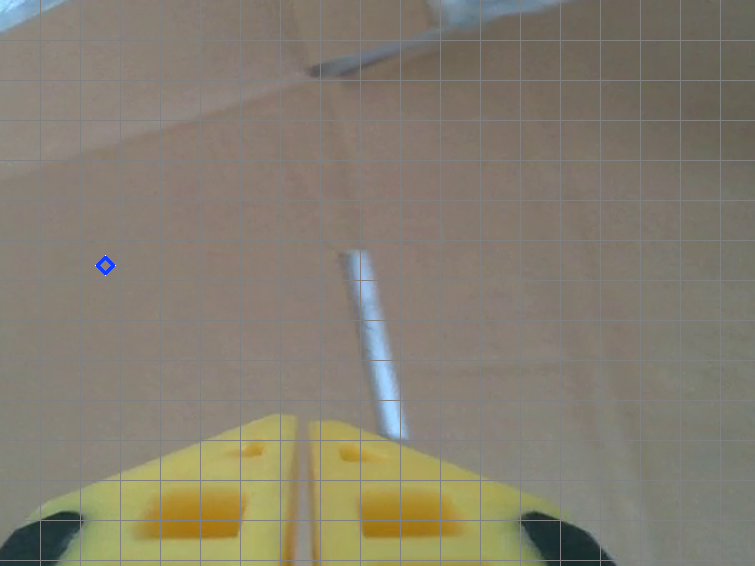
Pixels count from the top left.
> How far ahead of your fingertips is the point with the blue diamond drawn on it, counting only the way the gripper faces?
12.4 cm
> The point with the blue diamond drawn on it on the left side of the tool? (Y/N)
Y
